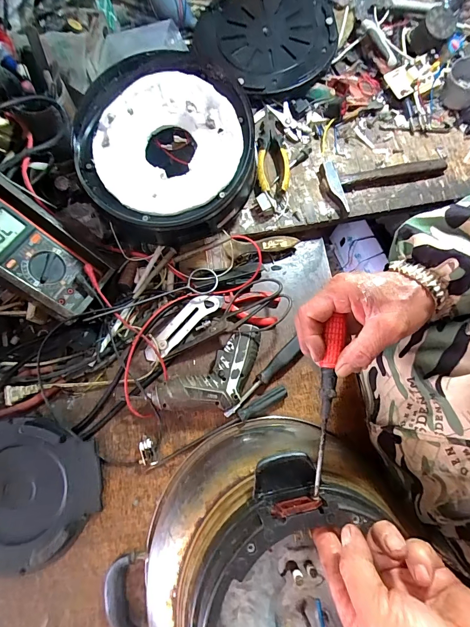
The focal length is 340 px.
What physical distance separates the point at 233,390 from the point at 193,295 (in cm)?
15.7

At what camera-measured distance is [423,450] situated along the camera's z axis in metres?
0.33

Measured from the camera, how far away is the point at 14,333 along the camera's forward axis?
1.685 ft

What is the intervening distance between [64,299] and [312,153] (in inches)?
18.82

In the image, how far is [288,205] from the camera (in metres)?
0.56

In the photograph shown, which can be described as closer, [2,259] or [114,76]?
[2,259]

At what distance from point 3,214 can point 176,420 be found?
36.7cm

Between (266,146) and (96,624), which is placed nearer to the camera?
(96,624)

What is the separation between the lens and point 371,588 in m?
0.22

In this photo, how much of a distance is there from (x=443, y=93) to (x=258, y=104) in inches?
13.63

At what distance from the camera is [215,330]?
0.50m

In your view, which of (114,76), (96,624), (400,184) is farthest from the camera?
(400,184)

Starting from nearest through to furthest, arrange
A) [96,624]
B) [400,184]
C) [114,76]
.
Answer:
[96,624] → [114,76] → [400,184]

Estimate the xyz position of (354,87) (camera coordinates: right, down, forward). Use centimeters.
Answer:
(23.0, -43.7, 65.0)

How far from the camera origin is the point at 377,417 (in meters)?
0.41

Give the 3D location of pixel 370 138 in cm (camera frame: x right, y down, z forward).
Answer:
(24.6, -31.8, 61.2)

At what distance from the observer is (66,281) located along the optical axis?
1.573 feet

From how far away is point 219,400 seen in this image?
0.46 m

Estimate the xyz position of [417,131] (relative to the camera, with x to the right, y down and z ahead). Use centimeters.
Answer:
(33.3, -33.2, 61.3)

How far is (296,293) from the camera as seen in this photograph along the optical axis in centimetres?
56.5

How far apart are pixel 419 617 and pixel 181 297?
421 millimetres

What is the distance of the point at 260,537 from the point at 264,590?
68 millimetres

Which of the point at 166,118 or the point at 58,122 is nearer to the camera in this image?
the point at 166,118
